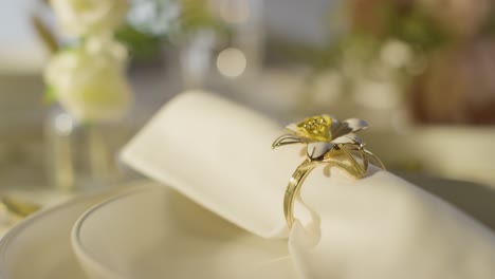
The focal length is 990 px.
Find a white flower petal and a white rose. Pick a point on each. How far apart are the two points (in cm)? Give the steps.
White flower petal: at (348, 140), depth ≈ 46.2 cm
White rose: at (91, 80), depth ≈ 73.5 cm
Offset in the image plane ≈ 16.9 cm
Depth offset = 73.5 - 46.2 = 27.3 cm
Straight-line distance = √(offset in the image plane² + depth offset²) = √(16.9² + 27.3²) = 32.1 cm
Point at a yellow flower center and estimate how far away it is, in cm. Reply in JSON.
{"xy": [316, 128], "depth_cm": 47.7}
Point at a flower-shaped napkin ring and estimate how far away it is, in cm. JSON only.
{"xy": [325, 151], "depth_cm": 45.5}
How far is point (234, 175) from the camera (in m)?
0.507
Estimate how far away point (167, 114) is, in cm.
56.2
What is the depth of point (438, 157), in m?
0.897
